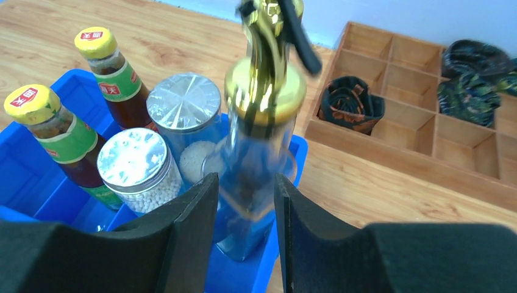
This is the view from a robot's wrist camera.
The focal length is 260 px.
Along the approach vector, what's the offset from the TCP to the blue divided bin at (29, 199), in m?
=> 0.082 metres
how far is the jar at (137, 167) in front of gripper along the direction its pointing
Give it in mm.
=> 40 millimetres
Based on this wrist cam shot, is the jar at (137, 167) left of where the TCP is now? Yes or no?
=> yes
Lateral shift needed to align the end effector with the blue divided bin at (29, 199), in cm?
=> left: 29.1 centimetres
